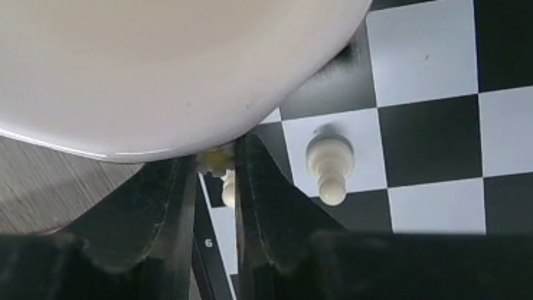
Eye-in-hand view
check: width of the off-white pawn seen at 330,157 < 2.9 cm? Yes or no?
yes
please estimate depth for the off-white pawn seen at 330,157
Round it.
0.19 m
